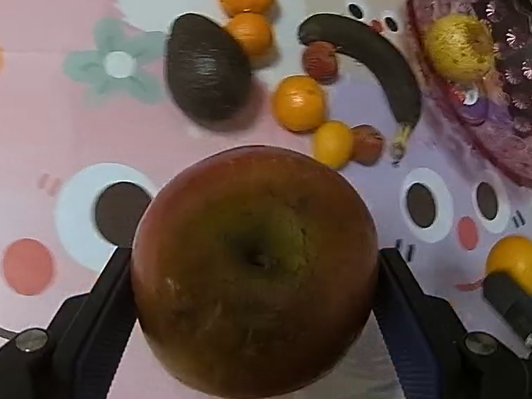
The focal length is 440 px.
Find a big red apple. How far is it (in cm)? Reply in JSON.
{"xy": [255, 271], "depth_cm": 8.5}
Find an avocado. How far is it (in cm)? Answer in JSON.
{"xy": [205, 78], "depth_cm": 25.8}
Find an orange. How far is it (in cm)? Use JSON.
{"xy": [514, 260], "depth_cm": 17.3}
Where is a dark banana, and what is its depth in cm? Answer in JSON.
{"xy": [390, 68], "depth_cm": 36.1}
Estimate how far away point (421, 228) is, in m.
0.348
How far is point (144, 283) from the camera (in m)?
0.090
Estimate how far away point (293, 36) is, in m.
0.358
